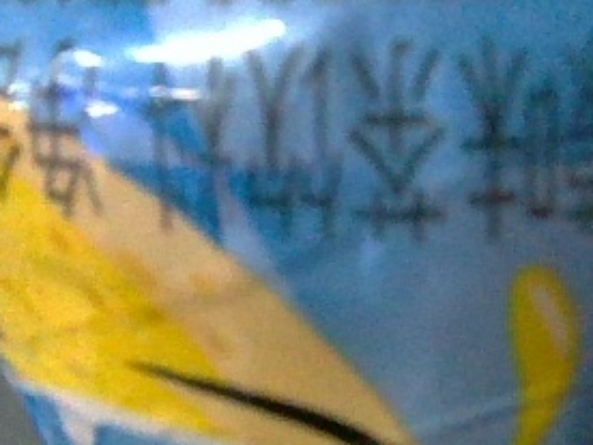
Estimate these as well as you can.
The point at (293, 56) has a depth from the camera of 6.9 cm.
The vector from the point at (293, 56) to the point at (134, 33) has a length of 1.6 cm.
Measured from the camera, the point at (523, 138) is 6.6 cm away.
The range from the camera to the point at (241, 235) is 6.7 cm.
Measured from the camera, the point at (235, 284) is 6.6 cm away.
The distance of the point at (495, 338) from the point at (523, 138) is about 1.5 cm.
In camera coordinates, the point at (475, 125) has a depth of 6.6 cm.
